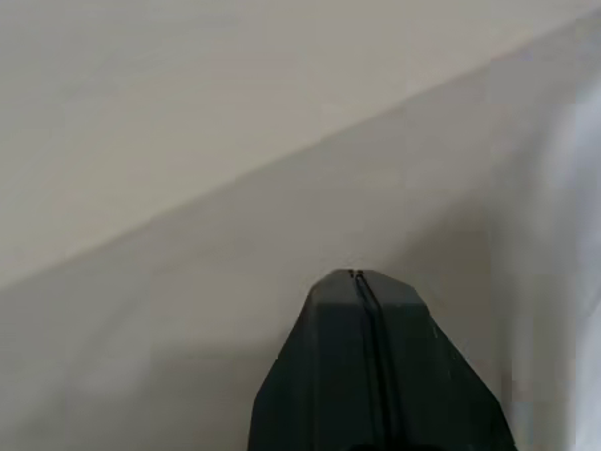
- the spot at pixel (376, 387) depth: 61 mm
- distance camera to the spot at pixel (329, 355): 67 mm
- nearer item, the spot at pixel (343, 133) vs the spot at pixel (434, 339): the spot at pixel (434, 339)
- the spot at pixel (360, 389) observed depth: 61 mm
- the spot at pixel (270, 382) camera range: 76 mm
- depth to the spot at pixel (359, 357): 66 mm
